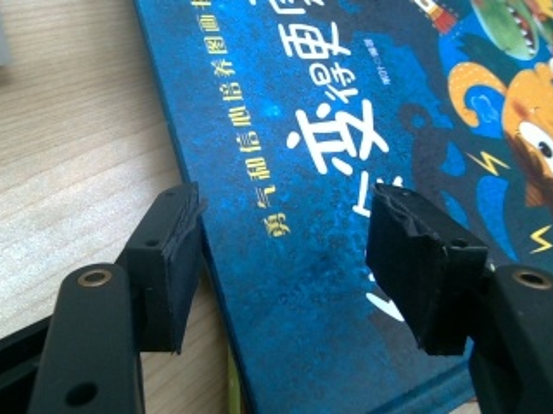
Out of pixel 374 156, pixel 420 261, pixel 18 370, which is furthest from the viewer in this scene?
pixel 374 156

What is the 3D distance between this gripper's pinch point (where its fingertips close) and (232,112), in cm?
3.8

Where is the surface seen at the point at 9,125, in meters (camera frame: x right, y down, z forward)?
(-0.089, -0.027, 0.117)

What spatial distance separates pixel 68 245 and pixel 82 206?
0.01 meters

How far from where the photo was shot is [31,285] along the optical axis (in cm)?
10.6

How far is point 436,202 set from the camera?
153mm

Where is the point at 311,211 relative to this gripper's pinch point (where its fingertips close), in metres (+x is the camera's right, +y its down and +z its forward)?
(0.010, -0.001, 0.009)

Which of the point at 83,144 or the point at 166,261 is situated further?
the point at 83,144

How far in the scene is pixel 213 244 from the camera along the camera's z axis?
100 millimetres

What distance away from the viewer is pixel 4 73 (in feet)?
0.40

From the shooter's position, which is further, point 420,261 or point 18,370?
point 420,261

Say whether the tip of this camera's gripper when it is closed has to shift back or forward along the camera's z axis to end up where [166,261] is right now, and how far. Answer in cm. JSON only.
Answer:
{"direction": "back", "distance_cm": 4.2}

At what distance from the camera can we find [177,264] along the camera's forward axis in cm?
7.5

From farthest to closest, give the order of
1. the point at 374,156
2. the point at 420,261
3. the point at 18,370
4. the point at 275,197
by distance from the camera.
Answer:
1. the point at 374,156
2. the point at 275,197
3. the point at 420,261
4. the point at 18,370

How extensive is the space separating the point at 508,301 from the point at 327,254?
5.6 cm

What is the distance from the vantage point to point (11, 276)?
0.10 metres

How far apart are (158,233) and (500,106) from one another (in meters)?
0.19

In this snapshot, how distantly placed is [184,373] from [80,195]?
0.219 ft

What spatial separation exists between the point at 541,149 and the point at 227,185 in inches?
6.65

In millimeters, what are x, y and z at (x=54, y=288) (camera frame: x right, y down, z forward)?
(-67, 25, 108)

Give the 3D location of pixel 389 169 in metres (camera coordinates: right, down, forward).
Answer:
(0.043, -0.014, 0.148)

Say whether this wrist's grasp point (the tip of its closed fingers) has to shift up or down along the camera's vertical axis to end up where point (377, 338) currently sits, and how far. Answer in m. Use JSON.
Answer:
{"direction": "down", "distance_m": 0.036}

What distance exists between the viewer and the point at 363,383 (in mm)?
103

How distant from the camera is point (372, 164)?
0.14 meters

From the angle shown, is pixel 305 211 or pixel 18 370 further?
pixel 305 211

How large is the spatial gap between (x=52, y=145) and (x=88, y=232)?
0.108 feet

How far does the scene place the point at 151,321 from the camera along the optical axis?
2.88 inches
